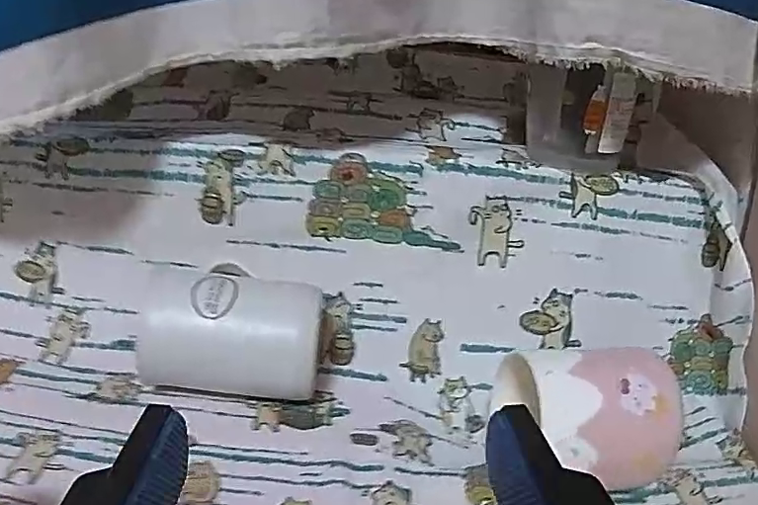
> For a two-finger grasp, how wide is the white cup seen at (x=219, y=329)? In cm, please.
10.8 cm
> What is the distance between the white cup seen at (x=219, y=329) and the paper cup seen at (x=610, y=409), measured point to point? In cm, please.
22.4 cm
> Looking at this photo, what's the depth of the white cup seen at (x=219, y=329)? In cm, please.
35.6 cm
> What depth does the camera see the paper cup seen at (x=610, y=409) at? In cm, please.
27.5 cm
